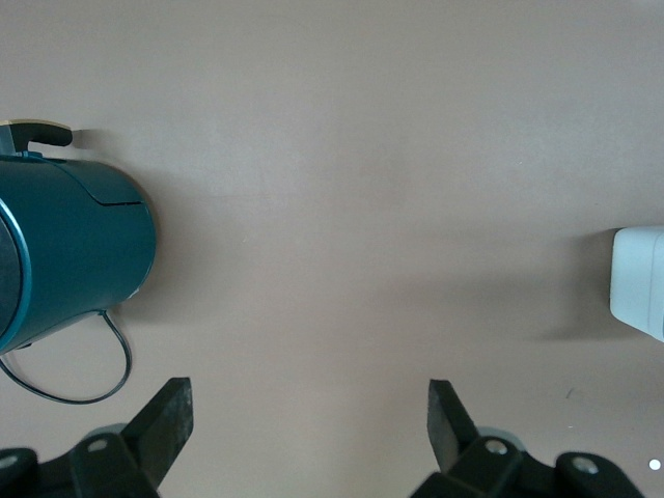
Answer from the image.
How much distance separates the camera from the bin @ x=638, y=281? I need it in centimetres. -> 54.0 cm
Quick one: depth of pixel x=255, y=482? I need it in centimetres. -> 68.7 cm
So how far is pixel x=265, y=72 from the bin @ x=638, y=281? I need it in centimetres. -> 59.8 cm
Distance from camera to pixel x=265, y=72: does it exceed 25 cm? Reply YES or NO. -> YES
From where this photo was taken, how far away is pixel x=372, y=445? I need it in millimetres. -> 669 mm
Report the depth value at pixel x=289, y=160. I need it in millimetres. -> 602 mm
